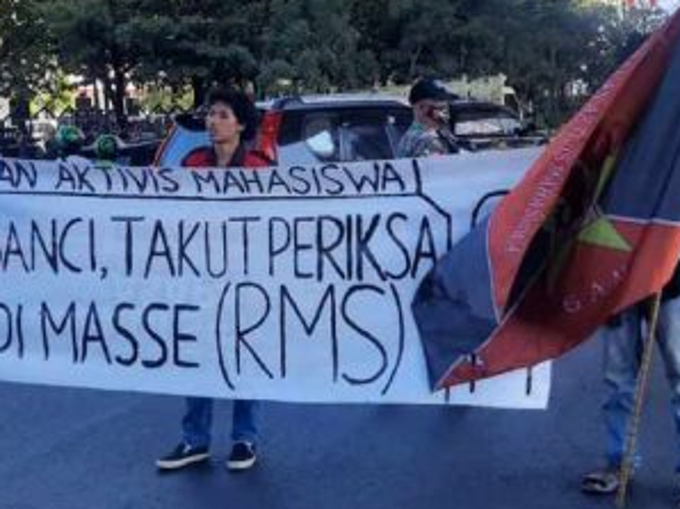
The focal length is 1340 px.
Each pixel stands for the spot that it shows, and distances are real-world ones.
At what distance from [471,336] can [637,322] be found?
76cm

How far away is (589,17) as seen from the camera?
1583 inches

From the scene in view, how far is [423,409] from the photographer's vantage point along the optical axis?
7176 millimetres

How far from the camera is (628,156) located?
5.13 metres

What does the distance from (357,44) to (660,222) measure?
25.0 meters

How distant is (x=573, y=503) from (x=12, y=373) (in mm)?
2411

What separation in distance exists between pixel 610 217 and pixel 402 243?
82 centimetres

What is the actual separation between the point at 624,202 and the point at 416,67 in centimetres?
2733

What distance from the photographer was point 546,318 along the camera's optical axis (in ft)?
16.8

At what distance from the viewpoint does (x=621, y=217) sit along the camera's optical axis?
5.07m

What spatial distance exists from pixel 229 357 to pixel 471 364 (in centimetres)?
103

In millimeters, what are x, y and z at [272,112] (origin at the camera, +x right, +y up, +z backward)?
(-507, 1067, -10056)

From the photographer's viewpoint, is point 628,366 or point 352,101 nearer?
point 628,366

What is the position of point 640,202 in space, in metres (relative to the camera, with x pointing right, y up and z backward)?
(1.11, 0.20, -5.08)

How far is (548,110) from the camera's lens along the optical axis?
132ft

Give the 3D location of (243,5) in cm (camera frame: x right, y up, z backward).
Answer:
(-197, 509, -2707)

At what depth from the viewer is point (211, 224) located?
565cm

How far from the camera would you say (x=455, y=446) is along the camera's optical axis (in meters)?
6.49

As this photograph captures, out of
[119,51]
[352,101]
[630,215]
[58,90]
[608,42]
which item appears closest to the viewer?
[630,215]

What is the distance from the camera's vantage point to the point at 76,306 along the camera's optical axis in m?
5.77

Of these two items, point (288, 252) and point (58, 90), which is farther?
point (58, 90)

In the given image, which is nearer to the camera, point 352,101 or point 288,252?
point 288,252

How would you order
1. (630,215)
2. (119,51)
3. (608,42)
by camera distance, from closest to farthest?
1. (630,215)
2. (119,51)
3. (608,42)
